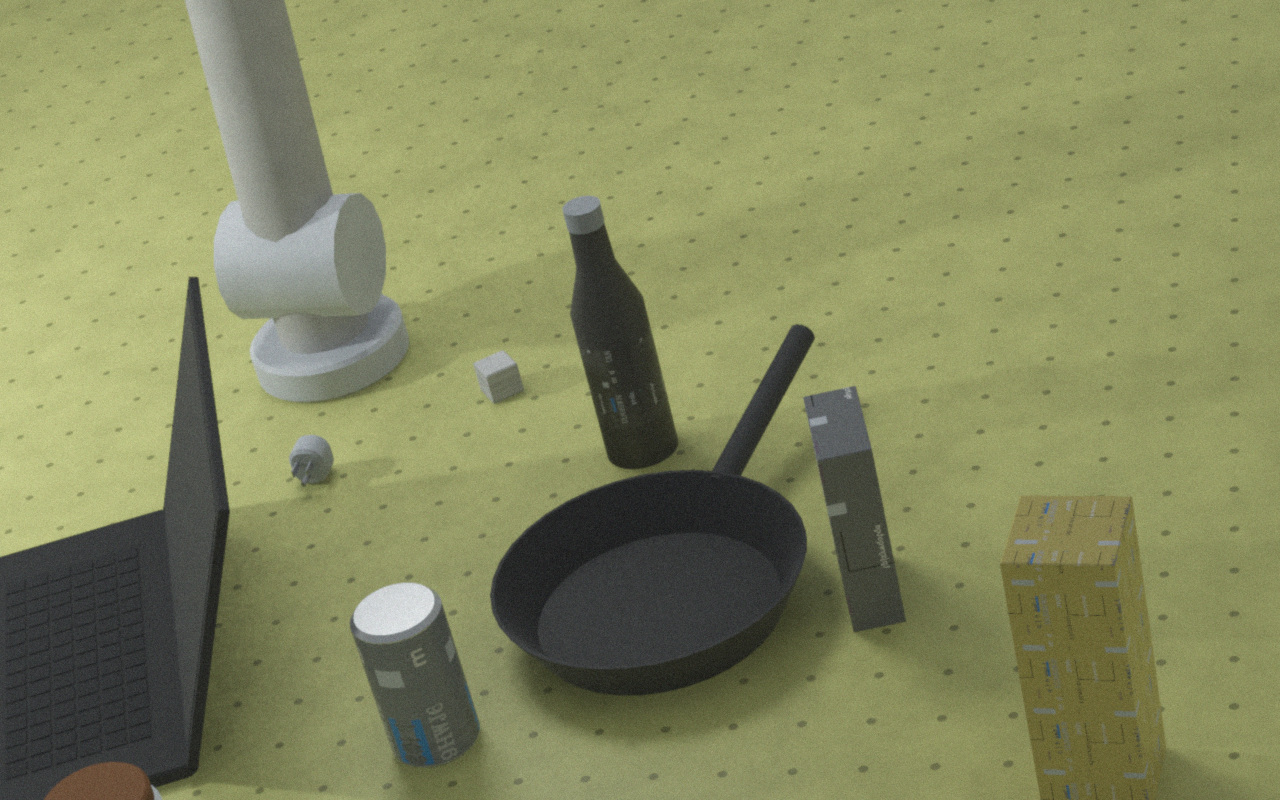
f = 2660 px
Compared with the box at 855,508, is the plug at 311,459 closer to the camera? Reply YES or NO.
Answer: NO.
Depth to the laptop at 121,617, please. (Unit: cm)
Answer: Approximately 212cm.
I need to know which of the can at 415,675 and the spot at pixel 681,164 is farther from the camera.
Answer: The spot at pixel 681,164.
For the log: distance between the box at 855,508 and the plug at 311,459? (Unit: cm)
Answer: Approximately 56cm.
